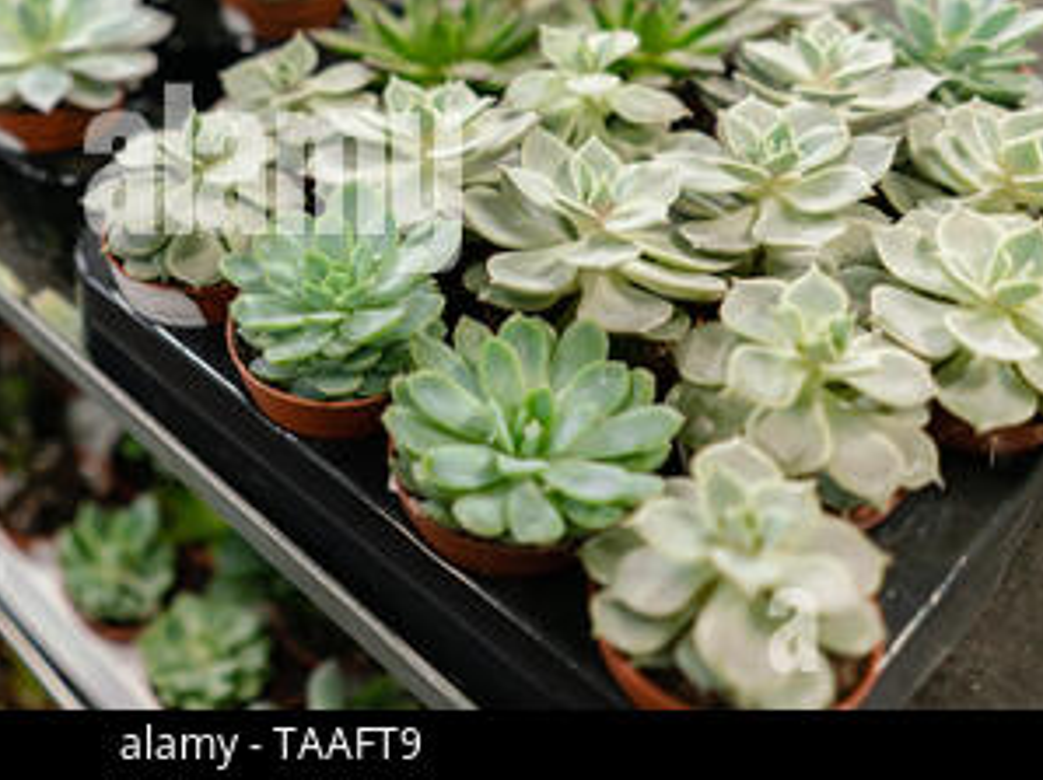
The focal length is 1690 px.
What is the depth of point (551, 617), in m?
0.560
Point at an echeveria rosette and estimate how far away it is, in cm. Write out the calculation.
Pixel: (736, 585)
Edge pixels: (586, 543), (883, 624)
Size in the image = √((883 − 586)² + (624 − 543)²) = 308 px
True size ≈ 9.4 cm
Depth = focal length × true size ÷ size in the image = 1690 × 9.4 ÷ 308 = 51.6 cm
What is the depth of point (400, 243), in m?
0.619
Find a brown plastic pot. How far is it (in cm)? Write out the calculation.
Pixel: (670, 701)
Edge pixels: (614, 680), (873, 687)
Size in the image = √((873 − 614)² + (687 − 680)²) = 259 px
True size ≈ 8.1 cm
Depth = focal length × true size ÷ size in the image = 1690 × 8.1 ÷ 259 = 52.9 cm
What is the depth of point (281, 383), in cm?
62.5
